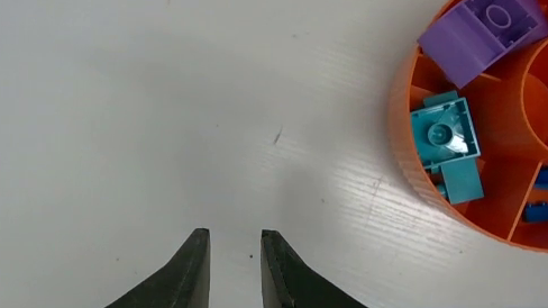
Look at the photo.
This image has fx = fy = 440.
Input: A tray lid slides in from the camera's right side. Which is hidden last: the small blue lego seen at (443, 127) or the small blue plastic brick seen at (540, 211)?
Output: The small blue lego
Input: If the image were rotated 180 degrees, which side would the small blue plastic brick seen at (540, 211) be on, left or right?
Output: Left
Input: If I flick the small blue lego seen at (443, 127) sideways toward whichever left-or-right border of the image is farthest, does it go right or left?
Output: Left
